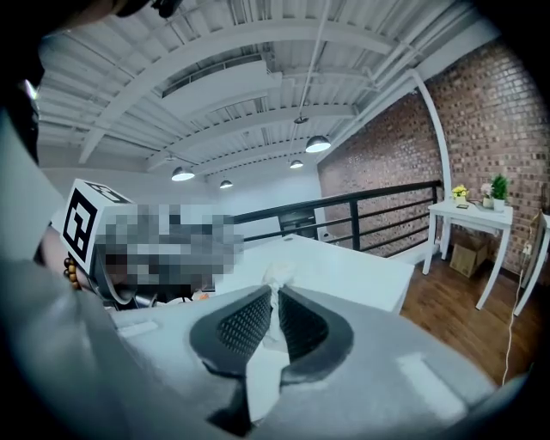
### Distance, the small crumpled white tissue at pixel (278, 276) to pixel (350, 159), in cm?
425 centimetres

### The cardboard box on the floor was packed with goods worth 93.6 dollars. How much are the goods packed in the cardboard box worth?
93.6 dollars

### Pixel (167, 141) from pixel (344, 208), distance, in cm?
551 centimetres

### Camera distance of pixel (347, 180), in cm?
370 centimetres

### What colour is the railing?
Black

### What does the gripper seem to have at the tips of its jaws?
Something whitish and crumpled

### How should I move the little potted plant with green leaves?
Hold it by the pot and keep it upright

